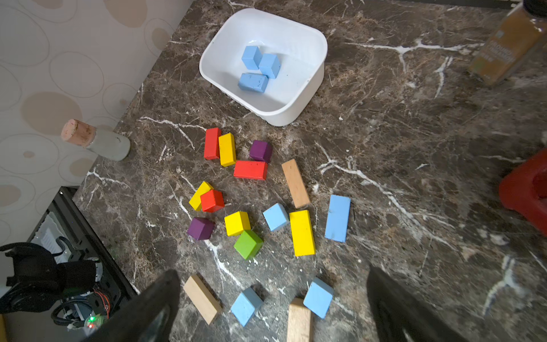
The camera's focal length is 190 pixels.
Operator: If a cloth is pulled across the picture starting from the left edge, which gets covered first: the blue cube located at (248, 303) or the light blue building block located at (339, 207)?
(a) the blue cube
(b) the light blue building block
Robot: a
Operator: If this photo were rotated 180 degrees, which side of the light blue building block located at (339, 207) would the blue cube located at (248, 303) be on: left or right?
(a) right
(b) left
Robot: a
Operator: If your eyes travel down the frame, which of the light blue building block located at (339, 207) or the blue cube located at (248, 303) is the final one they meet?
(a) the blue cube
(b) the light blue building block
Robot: a
